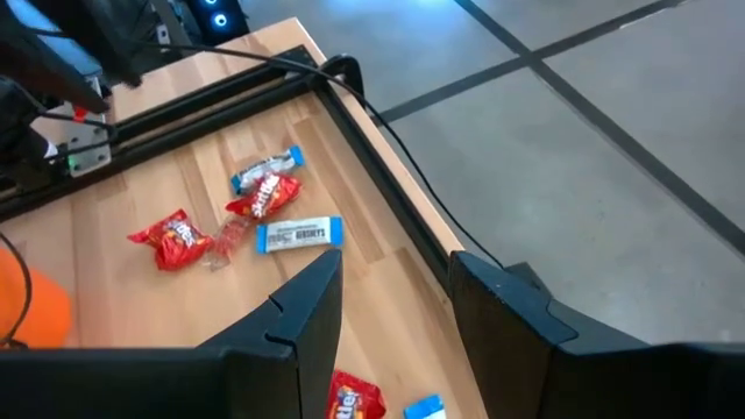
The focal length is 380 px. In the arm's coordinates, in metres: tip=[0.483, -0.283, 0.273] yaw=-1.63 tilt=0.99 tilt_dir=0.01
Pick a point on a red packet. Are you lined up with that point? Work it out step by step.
Red packet: pixel (179, 242)
Where the gripper would land if lowered vertically: (414, 406)
Offset right in the image ≈ -0.242 m
Offset up in the image ≈ 0.157 m
Image right, in the arm's axes = (cos(yaw), sin(yaw)) = (cos(-1.63), sin(-1.63)) = (-0.059, -0.998)
Image up, in the arm's axes = (-sin(yaw), cos(yaw)) = (0.998, -0.059)
Move = offset right × image right + offset up × image up = -0.242 × (-0.059, -0.998) + 0.157 × (0.998, -0.059) = (0.171, 0.232) m
New position = tip + move = (0.483, -0.283) + (0.171, 0.232) = (0.654, -0.051) m
Length of the move = √(0.171² + 0.232²) = 0.288 m
Lined up (within 0.02 m)? 0.288 ≥ 0.02, so no
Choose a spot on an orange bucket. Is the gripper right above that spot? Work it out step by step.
Orange bucket: pixel (42, 332)
Where the gripper would land if lowered vertically: (414, 406)
Offset right in the image ≈ -0.334 m
Offset up in the image ≈ 0.057 m
Image right, in the arm's axes = (cos(yaw), sin(yaw)) = (cos(-1.63), sin(-1.63)) = (-0.059, -0.998)
Image up, in the arm's axes = (-sin(yaw), cos(yaw)) = (0.998, -0.059)
Move = offset right × image right + offset up × image up = -0.334 × (-0.059, -0.998) + 0.057 × (0.998, -0.059) = (0.077, 0.330) m
New position = tip + move = (0.483, -0.283) + (0.077, 0.330) = (0.560, 0.047) m
Length of the move = √(0.077² + 0.330²) = 0.339 m
Lined up (within 0.02 m)? 0.339 ≥ 0.02, so no
